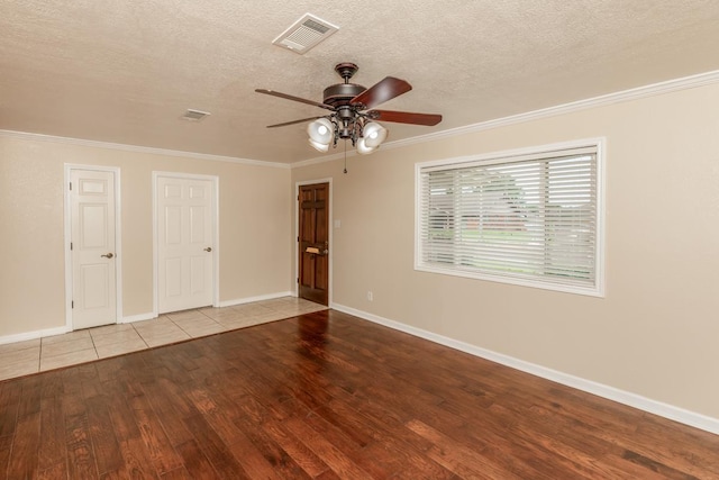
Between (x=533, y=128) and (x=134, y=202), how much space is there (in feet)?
16.7

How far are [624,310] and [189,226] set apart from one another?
5538mm

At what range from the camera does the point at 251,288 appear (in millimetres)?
6250

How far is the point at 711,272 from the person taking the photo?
8.39ft

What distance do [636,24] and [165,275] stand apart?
19.1ft

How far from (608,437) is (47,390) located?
441cm

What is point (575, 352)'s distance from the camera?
319 centimetres

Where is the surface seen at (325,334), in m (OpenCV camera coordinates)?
(-0.44, 1.20, 4.57)

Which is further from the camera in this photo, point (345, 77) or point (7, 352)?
point (7, 352)

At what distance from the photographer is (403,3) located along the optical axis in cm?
172

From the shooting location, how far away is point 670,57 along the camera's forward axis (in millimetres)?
2252

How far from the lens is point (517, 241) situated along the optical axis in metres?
3.63

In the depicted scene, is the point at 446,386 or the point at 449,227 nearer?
the point at 446,386

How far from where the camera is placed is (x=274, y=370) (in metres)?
3.51

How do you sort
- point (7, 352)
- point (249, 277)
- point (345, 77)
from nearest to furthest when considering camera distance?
point (345, 77) < point (7, 352) < point (249, 277)

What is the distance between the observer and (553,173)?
334 centimetres

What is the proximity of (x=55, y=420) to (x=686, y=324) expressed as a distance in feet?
15.4

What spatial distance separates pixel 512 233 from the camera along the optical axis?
144 inches

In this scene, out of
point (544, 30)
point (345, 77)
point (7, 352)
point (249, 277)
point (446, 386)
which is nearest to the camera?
point (544, 30)

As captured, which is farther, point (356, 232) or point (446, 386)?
point (356, 232)

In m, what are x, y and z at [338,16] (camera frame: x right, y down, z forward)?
(-0.10, -1.12, 1.80)

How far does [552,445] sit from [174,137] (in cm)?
486

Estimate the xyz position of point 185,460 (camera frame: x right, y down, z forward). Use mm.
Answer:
(-1068, 1355, 2209)
